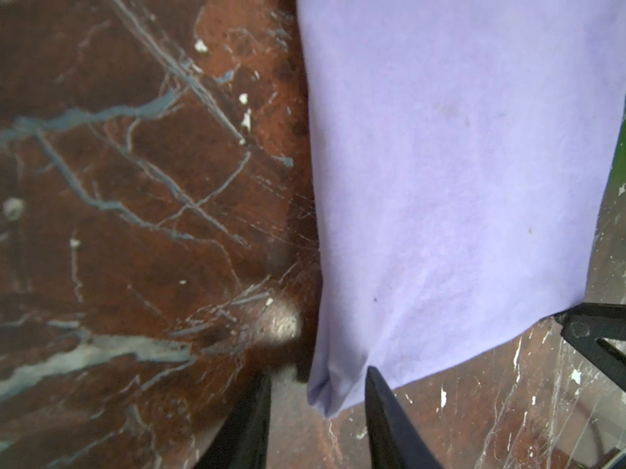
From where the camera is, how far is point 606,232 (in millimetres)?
212

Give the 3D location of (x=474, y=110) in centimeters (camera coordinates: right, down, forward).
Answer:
(6.3, -4.5, 10.0)

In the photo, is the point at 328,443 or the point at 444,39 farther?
the point at 328,443

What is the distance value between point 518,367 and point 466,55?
195 millimetres

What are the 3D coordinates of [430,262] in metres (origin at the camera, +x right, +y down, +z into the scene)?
(0.048, 0.011, 0.107)

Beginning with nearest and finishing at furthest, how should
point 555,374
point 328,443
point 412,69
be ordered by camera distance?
point 412,69 < point 328,443 < point 555,374

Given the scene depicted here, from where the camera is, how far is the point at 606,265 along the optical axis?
0.223m

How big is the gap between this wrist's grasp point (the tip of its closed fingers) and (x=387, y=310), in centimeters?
3.8

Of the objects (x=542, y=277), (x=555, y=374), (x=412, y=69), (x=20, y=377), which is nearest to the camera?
(x=20, y=377)

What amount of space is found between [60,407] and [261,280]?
0.062m

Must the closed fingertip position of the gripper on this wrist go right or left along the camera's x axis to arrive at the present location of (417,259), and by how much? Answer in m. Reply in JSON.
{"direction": "right", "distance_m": 0.041}

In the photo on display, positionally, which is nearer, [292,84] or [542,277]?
[292,84]

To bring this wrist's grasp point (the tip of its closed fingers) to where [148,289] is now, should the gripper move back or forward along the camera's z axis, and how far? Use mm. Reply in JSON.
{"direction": "back", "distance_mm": 17}

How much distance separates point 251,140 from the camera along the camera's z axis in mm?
82

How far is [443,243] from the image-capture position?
0.351 feet

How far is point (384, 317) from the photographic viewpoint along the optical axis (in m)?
0.106

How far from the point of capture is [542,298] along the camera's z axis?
164 millimetres

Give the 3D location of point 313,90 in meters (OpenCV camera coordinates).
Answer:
(0.000, -0.043, 0.084)

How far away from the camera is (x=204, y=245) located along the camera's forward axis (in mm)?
81

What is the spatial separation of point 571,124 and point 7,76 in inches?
8.50

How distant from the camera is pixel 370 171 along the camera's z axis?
0.091 meters

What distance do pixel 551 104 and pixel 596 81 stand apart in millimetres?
47

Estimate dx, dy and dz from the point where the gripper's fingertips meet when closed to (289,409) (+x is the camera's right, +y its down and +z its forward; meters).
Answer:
(-0.010, 0.014, 0.011)

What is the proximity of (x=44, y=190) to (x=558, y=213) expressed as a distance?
0.720 feet

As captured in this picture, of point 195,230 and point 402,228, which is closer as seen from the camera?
point 195,230

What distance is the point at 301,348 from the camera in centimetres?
10.2

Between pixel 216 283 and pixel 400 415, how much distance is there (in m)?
0.064
